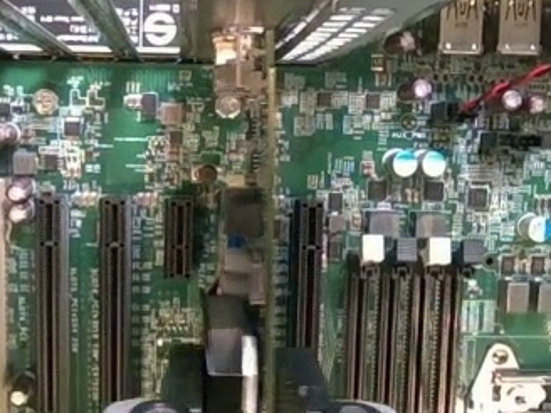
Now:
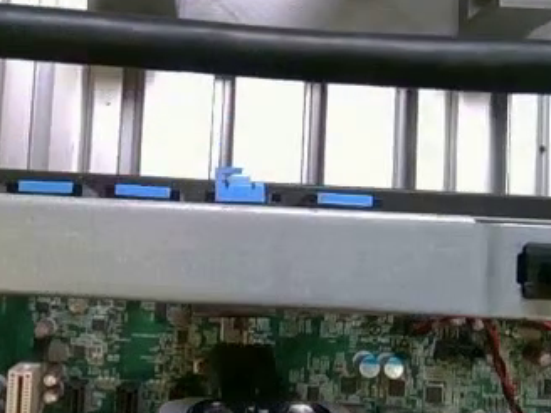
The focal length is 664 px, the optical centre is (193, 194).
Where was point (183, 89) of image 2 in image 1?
out of view
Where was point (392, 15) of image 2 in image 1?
out of view
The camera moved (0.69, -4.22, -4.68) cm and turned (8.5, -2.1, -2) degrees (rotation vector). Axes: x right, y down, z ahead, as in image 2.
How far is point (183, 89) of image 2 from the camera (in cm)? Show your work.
Same point in image 1: out of view, so can't triangulate
Estimated depth ≈ 28.7 cm
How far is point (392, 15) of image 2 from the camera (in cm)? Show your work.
Same point in image 1: out of view, so can't triangulate
Estimated depth ≈ 28.1 cm
